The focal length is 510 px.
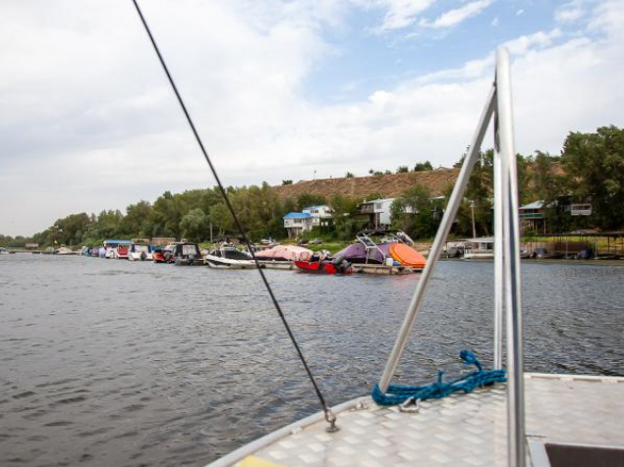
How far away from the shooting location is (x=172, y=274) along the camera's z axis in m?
53.4

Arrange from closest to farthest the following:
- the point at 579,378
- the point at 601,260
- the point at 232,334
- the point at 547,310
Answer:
the point at 579,378 → the point at 232,334 → the point at 547,310 → the point at 601,260

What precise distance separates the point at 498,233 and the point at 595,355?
13067mm

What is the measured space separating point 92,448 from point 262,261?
53.5 metres

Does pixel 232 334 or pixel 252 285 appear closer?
pixel 232 334

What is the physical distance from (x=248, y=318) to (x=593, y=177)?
2667 inches

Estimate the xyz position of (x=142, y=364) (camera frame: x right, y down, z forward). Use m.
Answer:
(-4.60, 3.56, 13.61)

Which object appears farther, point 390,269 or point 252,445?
point 390,269

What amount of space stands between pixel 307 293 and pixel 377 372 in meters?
19.9

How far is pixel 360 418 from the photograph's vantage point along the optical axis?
5.25 metres

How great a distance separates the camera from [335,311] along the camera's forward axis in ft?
81.1

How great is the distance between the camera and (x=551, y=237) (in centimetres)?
7007

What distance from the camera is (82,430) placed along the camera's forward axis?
8.68m

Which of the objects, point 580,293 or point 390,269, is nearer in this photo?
point 580,293

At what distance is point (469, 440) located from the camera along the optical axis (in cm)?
473

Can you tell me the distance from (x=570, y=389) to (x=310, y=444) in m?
3.83

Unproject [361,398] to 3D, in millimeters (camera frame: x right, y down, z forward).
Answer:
(537, 1845, 5762)

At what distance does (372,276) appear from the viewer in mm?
47396

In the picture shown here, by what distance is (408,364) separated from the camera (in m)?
13.8

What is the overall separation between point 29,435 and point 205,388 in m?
3.87

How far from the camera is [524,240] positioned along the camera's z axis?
237 ft

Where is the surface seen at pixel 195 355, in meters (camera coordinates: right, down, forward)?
(-3.45, 3.60, 14.86)

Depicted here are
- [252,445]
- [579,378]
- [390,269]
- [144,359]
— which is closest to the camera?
[252,445]
